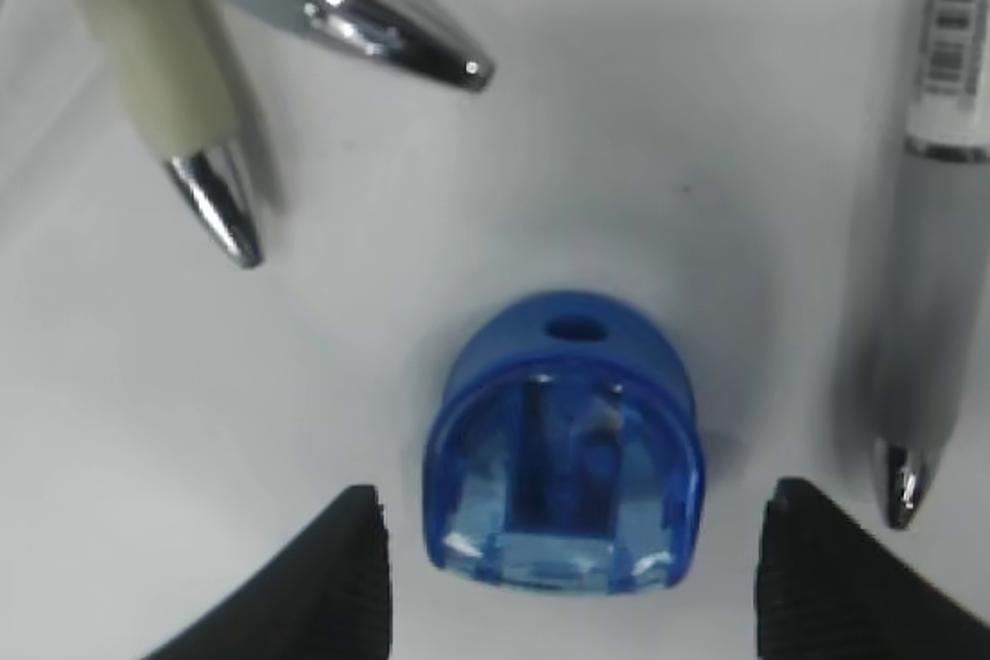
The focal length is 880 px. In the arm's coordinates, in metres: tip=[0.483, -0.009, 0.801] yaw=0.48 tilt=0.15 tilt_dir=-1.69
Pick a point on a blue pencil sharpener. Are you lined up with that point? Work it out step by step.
Blue pencil sharpener: at (564, 465)
Where the gripper would land: (568, 507)
Offset right in the picture ≈ -0.001 m
Offset up in the picture ≈ 0.012 m
Picture right, in the arm's axes = (cos(yaw), sin(yaw)) = (cos(0.48), sin(0.48)) = (0.887, 0.462)
Picture up, in the arm's axes = (-sin(yaw), cos(yaw)) = (-0.462, 0.887)
Move = offset right × picture right + offset up × picture up = -0.001 × (0.887, 0.462) + 0.012 × (-0.462, 0.887) = (-0.006, 0.010) m
New position = tip + move = (0.483, -0.009) + (-0.006, 0.010) = (0.477, 0.001) m
Distance to move = √((-0.006)² + 0.010²) = 0.012 m
Lined up (within 0.02 m)? 0.012 < 0.02, so yes
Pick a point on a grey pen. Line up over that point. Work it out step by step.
Grey pen: at (958, 140)
Where the gripper would land: (568, 507)
Offset right in the picture ≈ 0.042 m
Offset up in the picture ≈ 0.053 m
Picture right, in the arm's axes = (cos(yaw), sin(yaw)) = (cos(0.48), sin(0.48)) = (0.887, 0.462)
Picture up, in the arm's axes = (-sin(yaw), cos(yaw)) = (-0.462, 0.887)
Move = offset right × picture right + offset up × picture up = 0.042 × (0.887, 0.462) + 0.053 × (-0.462, 0.887) = (0.013, 0.066) m
New position = tip + move = (0.483, -0.009) + (0.013, 0.066) = (0.496, 0.057) m
Distance to move = √(0.013² + 0.066²) = 0.067 m
Lined up already (within 0.02 m)? 0.067 ≥ 0.02, so no
